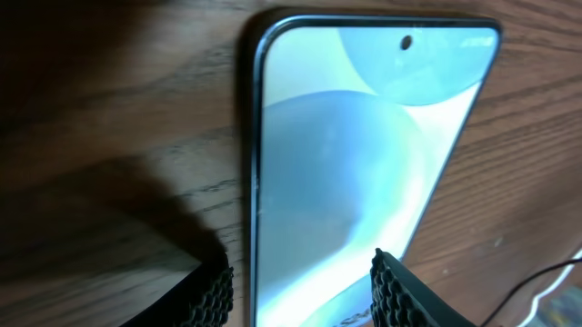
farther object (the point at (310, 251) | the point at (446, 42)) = point at (310, 251)
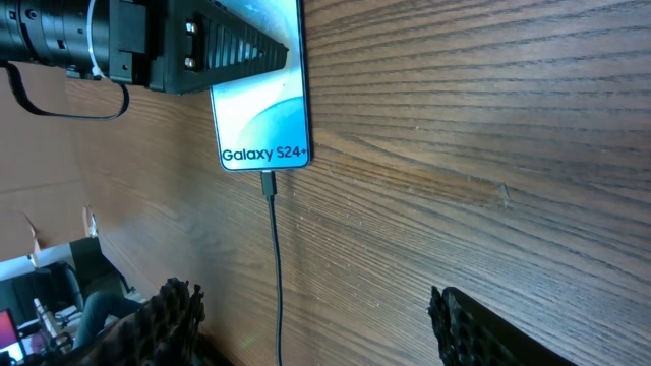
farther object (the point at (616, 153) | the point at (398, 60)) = point at (398, 60)
